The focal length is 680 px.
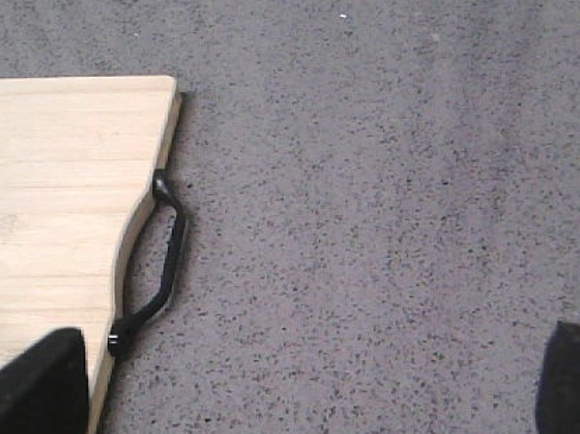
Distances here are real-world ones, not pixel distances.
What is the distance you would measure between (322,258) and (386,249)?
0.034m

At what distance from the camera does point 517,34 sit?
0.469 metres

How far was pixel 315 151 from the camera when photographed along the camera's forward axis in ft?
1.350

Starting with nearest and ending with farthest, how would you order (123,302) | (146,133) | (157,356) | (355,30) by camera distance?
(157,356)
(123,302)
(146,133)
(355,30)

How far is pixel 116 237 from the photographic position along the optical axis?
358mm

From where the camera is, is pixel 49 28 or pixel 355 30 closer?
pixel 355 30

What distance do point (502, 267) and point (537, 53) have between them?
184 millimetres

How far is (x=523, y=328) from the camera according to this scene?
1.056 ft

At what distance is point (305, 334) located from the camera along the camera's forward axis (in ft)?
1.086

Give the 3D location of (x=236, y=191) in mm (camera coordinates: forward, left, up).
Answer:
(396, 31, 15)

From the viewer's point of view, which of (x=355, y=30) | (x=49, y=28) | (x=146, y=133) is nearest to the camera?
(x=146, y=133)

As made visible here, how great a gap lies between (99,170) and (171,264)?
7.9cm

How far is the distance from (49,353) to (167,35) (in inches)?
16.99

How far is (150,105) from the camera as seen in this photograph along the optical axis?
1.396 ft

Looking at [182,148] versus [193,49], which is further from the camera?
[193,49]

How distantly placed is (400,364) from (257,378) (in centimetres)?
6.6

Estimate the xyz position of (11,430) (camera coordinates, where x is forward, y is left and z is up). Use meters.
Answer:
(0.090, 0.035, -0.027)

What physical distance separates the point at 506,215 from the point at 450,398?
11.2cm

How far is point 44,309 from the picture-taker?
13.13 inches

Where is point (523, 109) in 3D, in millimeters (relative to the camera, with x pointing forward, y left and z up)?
(419, -146, 67)

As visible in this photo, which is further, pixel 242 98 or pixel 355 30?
pixel 355 30

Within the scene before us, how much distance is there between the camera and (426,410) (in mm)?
301

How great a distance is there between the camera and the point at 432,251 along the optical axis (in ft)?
1.165
